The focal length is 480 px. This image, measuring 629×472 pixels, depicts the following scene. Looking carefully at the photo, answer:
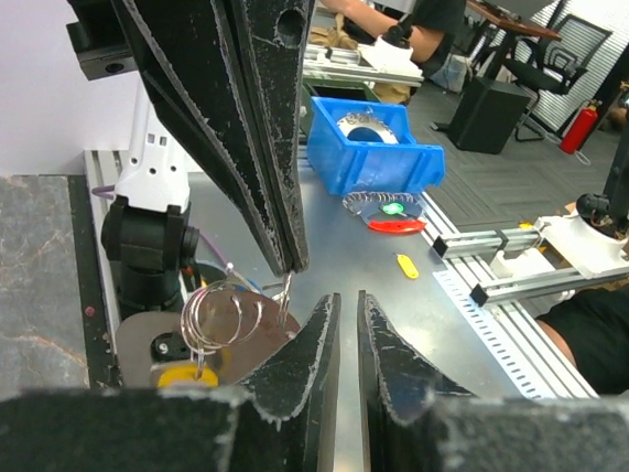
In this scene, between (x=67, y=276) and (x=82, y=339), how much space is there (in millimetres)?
93

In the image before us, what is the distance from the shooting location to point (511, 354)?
0.656 m

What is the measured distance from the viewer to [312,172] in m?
0.877

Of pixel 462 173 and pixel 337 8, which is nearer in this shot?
pixel 337 8

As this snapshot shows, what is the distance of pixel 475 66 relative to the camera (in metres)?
3.885

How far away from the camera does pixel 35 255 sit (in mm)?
584

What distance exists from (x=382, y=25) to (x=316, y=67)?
10.23 inches

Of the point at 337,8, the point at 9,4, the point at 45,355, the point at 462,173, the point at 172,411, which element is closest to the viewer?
the point at 172,411

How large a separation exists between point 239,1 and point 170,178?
14.18 inches

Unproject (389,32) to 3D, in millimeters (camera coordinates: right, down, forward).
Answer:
(216, -580, 1348)

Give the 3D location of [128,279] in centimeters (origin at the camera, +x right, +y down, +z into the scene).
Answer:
(-19.6, 4.7, 52.2)

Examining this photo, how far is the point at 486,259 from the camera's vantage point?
0.819m

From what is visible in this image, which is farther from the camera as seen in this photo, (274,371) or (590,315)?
(590,315)

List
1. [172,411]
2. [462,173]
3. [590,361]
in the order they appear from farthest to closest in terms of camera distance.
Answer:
[462,173]
[590,361]
[172,411]

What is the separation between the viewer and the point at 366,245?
0.759m

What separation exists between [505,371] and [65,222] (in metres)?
0.614

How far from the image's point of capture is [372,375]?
85mm

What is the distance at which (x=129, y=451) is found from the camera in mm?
32

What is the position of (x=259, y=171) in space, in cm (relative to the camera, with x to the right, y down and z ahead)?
(-1.6, -1.9, 14.1)

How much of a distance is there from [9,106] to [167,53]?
2.235 feet

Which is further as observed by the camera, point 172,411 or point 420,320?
point 420,320

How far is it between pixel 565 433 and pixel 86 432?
3.2cm

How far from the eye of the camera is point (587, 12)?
143.40 inches
